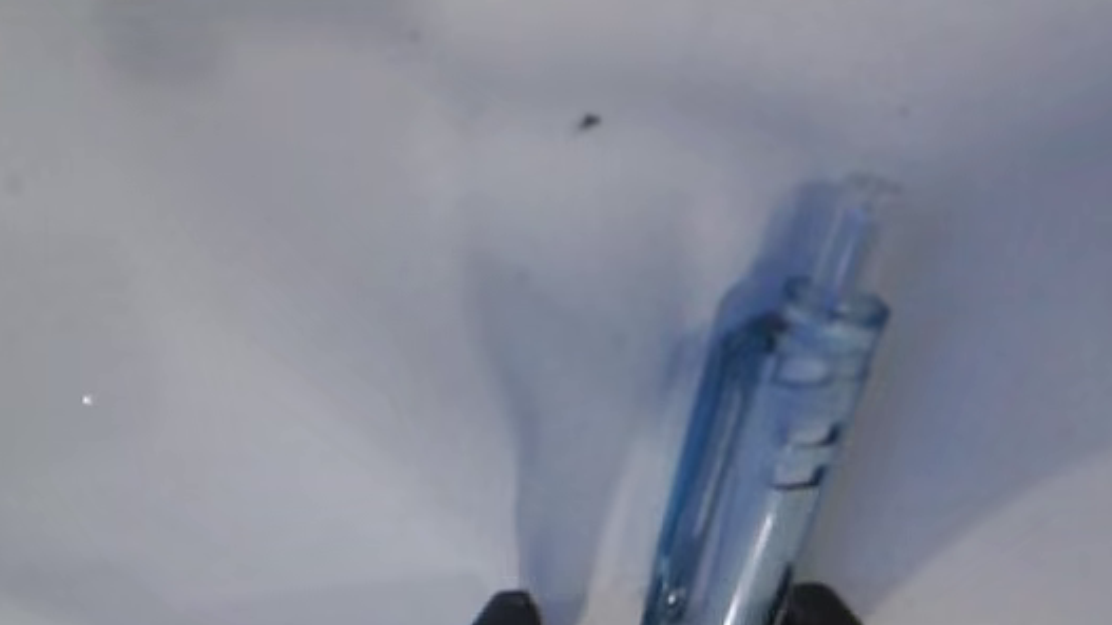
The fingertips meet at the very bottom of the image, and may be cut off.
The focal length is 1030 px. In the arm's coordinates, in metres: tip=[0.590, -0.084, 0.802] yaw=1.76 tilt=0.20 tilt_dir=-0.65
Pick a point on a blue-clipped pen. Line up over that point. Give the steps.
Blue-clipped pen: pixel (745, 545)
Going straight down, the gripper lands at: (650, 618)
Offset right in the picture ≈ 0.011 m
Offset up in the picture ≈ 0.016 m
Picture right, in the arm's axes = (cos(yaw), sin(yaw)) = (cos(1.76), sin(1.76)) = (-0.188, 0.982)
Picture up, in the arm's axes = (-sin(yaw), cos(yaw)) = (-0.982, -0.188)
Move = offset right · picture right + offset up · picture up = 0.011 · (-0.188, 0.982) + 0.016 · (-0.982, -0.188) = (-0.018, 0.008) m
New position = tip + move = (0.590, -0.084) + (-0.018, 0.008) = (0.572, -0.076) m
Distance to move = √((-0.018)² + 0.008²) = 0.01970 m
Lined up before the move (within 0.02 m)? 0.01970 < 0.02, so yes
